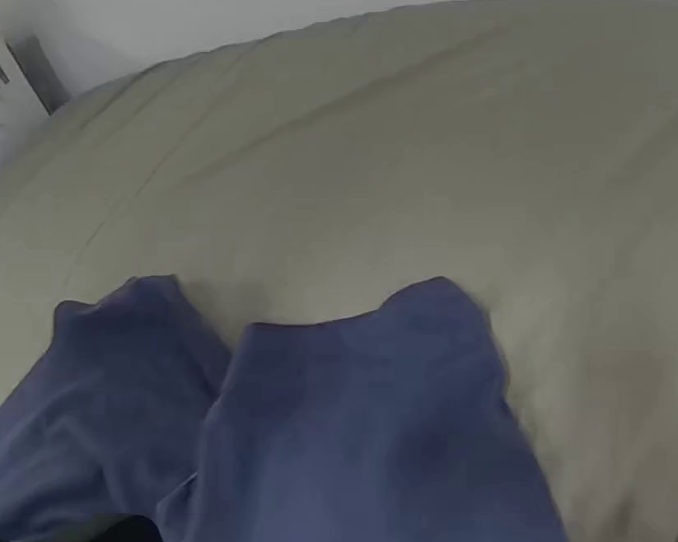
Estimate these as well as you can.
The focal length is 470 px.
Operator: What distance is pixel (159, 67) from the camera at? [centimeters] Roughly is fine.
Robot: 95 centimeters
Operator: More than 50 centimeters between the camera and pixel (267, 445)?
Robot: No
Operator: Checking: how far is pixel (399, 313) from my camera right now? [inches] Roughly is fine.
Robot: 10 inches
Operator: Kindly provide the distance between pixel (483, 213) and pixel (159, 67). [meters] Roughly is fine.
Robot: 0.93 meters
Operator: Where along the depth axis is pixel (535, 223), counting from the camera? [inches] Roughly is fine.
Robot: 11 inches
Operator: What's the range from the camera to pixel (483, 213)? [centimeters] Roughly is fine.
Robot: 30 centimeters
